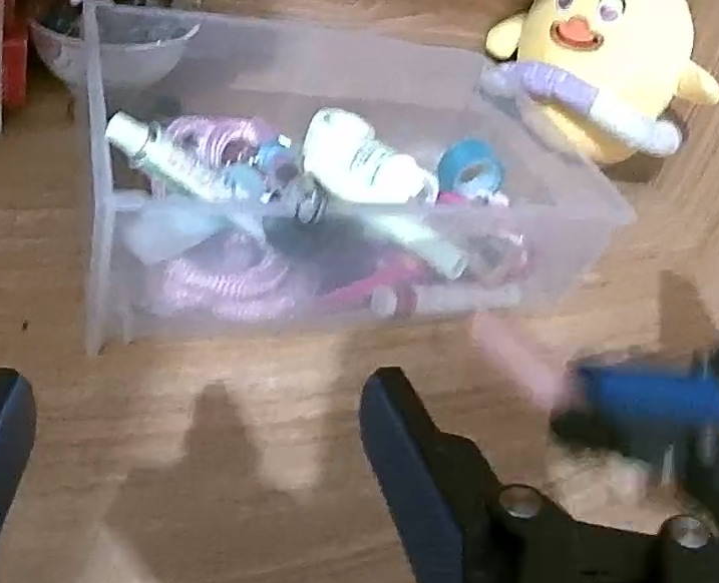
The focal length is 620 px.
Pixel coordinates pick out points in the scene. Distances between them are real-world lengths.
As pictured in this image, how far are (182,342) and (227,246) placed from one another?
2.28 inches

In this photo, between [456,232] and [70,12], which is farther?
[70,12]

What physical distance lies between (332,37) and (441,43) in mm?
216

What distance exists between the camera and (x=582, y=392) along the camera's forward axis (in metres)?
0.195

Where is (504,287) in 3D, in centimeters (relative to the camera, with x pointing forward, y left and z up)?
(29.7, -7.2, 0.1)

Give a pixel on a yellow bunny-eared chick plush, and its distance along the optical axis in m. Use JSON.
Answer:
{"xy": [607, 57], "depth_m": 0.417}

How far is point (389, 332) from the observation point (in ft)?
0.941

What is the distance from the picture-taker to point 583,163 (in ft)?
1.054

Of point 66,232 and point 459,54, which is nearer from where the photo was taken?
point 66,232

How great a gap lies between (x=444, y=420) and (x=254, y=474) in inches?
3.50

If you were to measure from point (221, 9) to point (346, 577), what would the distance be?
1.230 feet

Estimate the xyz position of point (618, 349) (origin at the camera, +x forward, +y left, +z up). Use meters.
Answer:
(0.341, -0.154, -0.036)

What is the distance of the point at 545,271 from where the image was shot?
301mm

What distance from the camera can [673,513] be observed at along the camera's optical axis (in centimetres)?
26.6

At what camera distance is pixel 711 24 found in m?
0.440

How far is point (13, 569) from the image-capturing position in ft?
0.506

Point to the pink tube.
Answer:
[506,353]

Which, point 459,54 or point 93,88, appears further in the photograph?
point 459,54

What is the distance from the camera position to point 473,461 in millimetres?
95
